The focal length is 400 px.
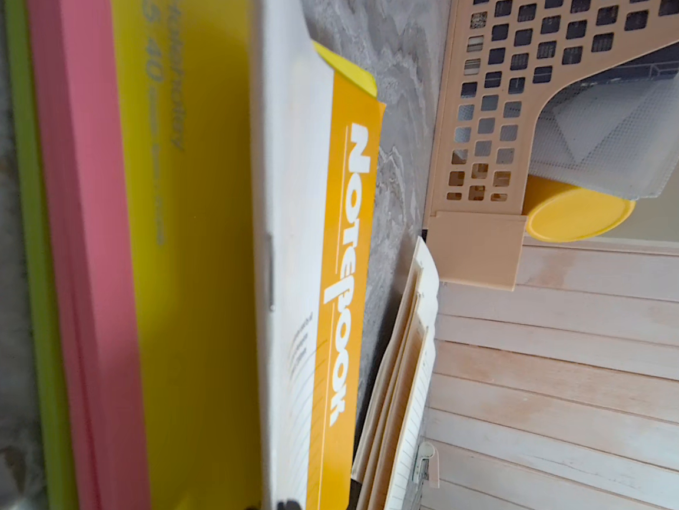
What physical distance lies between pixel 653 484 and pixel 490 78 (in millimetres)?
694

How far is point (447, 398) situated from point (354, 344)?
2.320 feet

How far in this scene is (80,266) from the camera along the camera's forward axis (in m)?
0.06

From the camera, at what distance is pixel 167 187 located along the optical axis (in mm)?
80

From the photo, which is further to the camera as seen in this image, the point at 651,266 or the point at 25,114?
the point at 651,266

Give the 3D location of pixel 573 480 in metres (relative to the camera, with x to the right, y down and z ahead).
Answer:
(0.409, 0.380, 0.754)

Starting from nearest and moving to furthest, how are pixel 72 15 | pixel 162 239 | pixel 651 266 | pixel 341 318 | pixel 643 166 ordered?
pixel 72 15
pixel 162 239
pixel 341 318
pixel 643 166
pixel 651 266

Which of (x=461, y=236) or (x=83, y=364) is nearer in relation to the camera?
(x=83, y=364)

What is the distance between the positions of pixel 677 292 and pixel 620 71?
0.45m

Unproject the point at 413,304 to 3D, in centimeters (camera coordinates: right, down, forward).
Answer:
(5.8, 4.1, 34.4)

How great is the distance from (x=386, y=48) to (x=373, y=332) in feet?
0.59

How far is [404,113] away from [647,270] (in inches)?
23.83

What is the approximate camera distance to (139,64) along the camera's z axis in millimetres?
71

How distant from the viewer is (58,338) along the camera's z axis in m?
0.07

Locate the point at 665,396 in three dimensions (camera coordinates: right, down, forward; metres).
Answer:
(0.512, 0.218, 0.717)

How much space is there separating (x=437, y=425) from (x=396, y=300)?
0.56 metres

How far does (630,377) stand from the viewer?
2.398ft

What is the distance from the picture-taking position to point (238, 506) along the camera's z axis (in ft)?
0.37

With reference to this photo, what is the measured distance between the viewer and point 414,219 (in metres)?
0.40

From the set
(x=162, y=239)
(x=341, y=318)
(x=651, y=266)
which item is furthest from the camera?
(x=651, y=266)

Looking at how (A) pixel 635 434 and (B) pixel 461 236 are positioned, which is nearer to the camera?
(B) pixel 461 236

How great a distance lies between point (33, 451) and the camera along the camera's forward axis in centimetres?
6.8

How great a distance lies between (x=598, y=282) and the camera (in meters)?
0.75
